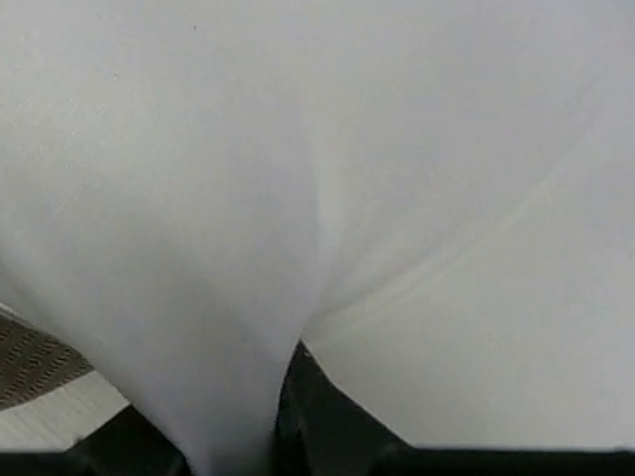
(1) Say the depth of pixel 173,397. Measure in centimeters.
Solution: 10
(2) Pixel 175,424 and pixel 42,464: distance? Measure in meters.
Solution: 0.06
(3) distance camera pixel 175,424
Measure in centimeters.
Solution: 9
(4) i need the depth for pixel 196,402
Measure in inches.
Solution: 4
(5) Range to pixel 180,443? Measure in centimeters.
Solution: 8
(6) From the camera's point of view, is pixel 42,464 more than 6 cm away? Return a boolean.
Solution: False
